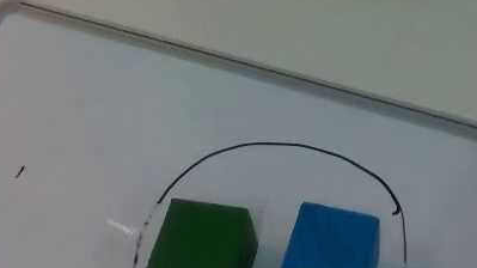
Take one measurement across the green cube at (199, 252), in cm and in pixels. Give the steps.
True size ≈ 6.4 cm
Edge pixels: (153, 246), (253, 260)
Size in the image = √((253 − 153)² + (260 − 246)²) = 101 px
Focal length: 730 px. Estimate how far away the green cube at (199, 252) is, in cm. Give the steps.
Distance from the camera = focal length × true size / size in the image = 730 × 6.4 / 101 = 46.3 cm
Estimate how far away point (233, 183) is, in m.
0.527
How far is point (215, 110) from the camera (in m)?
0.573
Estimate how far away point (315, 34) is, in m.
0.625
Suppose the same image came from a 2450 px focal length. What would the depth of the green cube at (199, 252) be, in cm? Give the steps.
Distance from the camera = focal length × true size / size in the image = 2450 × 6.4 / 101 = 155.2 cm
